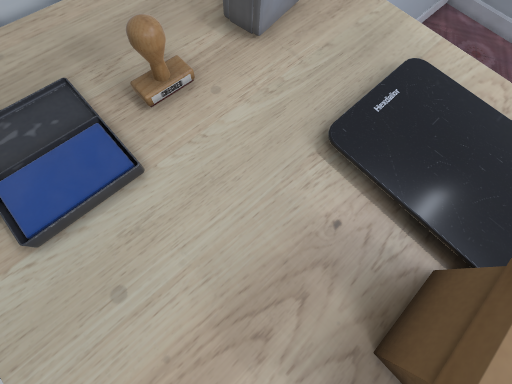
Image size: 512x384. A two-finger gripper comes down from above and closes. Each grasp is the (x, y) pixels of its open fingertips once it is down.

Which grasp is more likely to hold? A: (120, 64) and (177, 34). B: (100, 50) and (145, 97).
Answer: A

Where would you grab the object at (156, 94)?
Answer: [[110, 56], [194, 50]]

